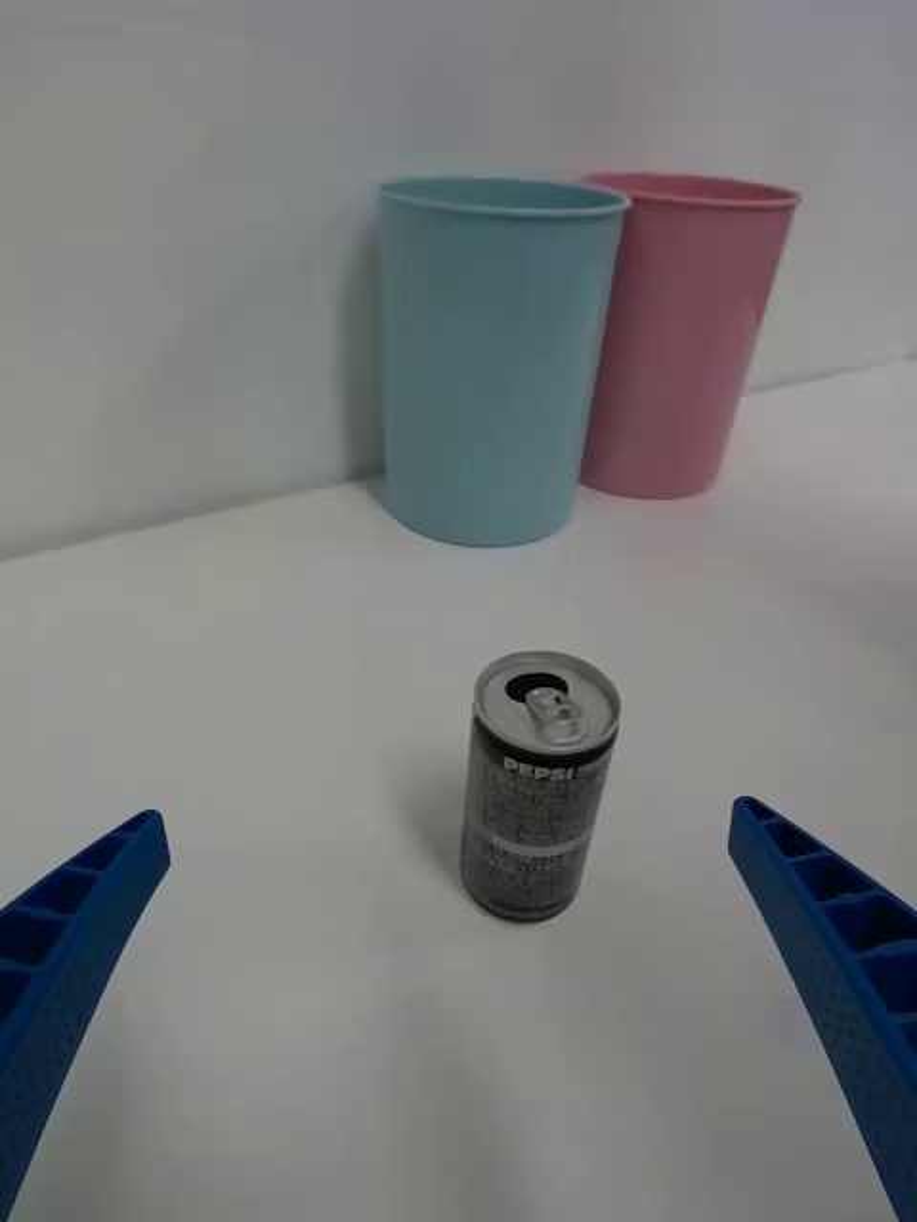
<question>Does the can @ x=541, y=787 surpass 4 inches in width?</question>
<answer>No.</answer>
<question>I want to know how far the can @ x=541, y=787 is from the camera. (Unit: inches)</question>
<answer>That's 10.1 inches.</answer>
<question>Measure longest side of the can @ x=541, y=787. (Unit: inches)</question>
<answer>Approximately 4.4 inches.</answer>
